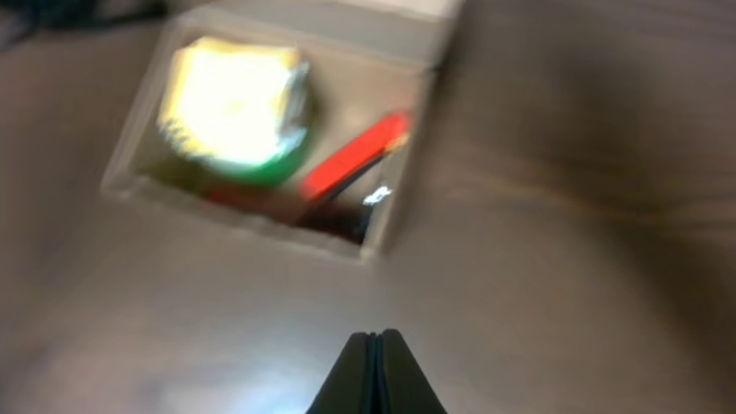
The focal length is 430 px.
<question>What is the depth value of pixel 438,308? Answer in millimetres. A rough figure will do. Answer in JSON.</question>
<answer>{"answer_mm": 360}</answer>
<question>Is pixel 245,121 in front of pixel 503,268, as seen from the camera? Answer in JSON.</question>
<answer>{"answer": true}</answer>
<question>the depth at pixel 379,278? Answer in millimetres. A rough figure will do. Answer in JSON.</question>
<answer>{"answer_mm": 368}</answer>
<question>Estimate the distance between the camera and pixel 383,274. Answer in millimetres. A rough figure will do. Answer in JSON.</question>
<answer>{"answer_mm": 369}</answer>
<question>Determine the distance from pixel 503,268 to pixel 383,274. Answer in millimetres. A rough figure will do. Answer in JSON.</question>
<answer>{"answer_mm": 101}</answer>
